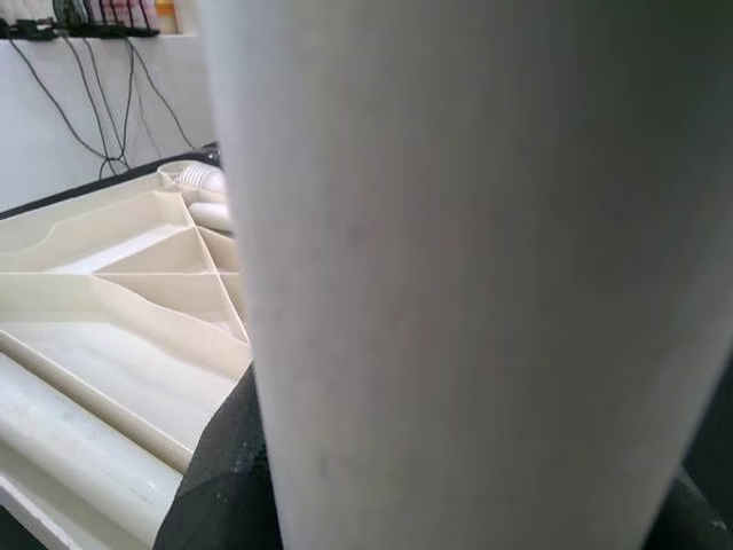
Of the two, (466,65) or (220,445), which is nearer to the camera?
(466,65)

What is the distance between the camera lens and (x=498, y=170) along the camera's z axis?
0.143ft

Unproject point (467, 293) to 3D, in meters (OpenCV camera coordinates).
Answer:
(0.010, 0.002, 0.048)

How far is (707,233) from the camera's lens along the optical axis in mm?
47

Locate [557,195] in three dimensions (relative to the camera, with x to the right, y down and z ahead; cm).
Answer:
(1.8, -0.7, 4.4)

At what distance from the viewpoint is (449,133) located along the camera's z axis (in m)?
0.043

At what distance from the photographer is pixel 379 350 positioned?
52mm

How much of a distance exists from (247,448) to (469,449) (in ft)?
0.099

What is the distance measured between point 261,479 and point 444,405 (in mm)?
28

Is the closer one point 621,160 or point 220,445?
point 621,160

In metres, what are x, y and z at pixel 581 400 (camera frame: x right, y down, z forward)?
(0.024, 0.014, 0.051)

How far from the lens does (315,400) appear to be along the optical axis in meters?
0.057

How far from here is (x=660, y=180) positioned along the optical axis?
0.044 m

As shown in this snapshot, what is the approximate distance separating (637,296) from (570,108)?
0.068ft

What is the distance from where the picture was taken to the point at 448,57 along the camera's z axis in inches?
1.63

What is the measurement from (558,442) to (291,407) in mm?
32

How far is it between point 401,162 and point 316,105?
0.010 m

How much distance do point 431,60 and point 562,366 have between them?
3.4 cm

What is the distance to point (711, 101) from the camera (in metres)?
0.042

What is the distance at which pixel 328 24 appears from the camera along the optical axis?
0.141 feet
